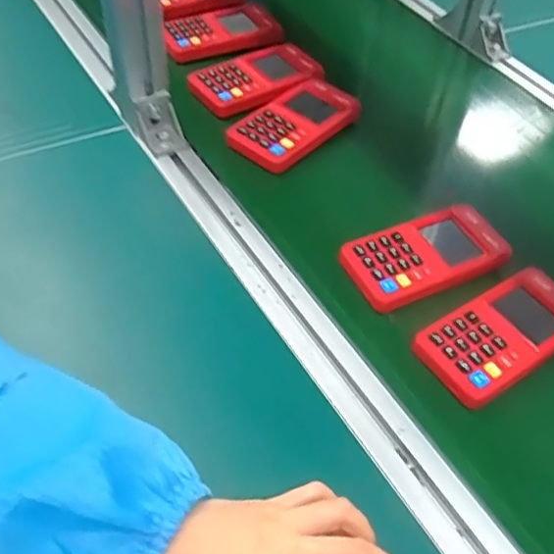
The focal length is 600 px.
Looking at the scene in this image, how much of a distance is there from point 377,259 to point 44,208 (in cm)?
35.5

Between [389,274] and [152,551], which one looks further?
[389,274]

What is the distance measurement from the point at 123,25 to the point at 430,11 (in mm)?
457

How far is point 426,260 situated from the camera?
19.58 inches

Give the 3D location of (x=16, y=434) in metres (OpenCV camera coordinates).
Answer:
(-0.133, 0.082, 0.318)

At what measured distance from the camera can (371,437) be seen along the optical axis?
0.419m

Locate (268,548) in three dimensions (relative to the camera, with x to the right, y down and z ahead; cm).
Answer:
(-0.4, 14.1, 30.9)

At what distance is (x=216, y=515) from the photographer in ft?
1.082

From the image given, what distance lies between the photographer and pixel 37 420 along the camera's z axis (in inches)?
13.08

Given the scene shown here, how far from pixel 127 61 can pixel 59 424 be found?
0.388 m

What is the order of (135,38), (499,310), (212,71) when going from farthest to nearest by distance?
1. (212,71)
2. (135,38)
3. (499,310)

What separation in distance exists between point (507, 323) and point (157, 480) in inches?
11.19

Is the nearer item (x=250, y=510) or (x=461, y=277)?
(x=250, y=510)

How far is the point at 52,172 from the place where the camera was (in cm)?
61.2

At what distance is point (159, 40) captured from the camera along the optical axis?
0.567m

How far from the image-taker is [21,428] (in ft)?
1.060

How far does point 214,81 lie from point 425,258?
1.016ft

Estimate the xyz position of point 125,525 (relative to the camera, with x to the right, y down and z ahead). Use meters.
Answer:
(-0.075, 0.125, 0.305)

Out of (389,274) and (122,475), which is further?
(389,274)

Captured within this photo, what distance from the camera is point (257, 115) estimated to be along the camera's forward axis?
62.0 centimetres

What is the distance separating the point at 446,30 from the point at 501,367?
0.519 meters

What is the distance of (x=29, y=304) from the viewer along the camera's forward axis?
69.1 centimetres

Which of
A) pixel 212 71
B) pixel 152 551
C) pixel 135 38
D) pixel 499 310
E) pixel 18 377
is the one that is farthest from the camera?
pixel 212 71
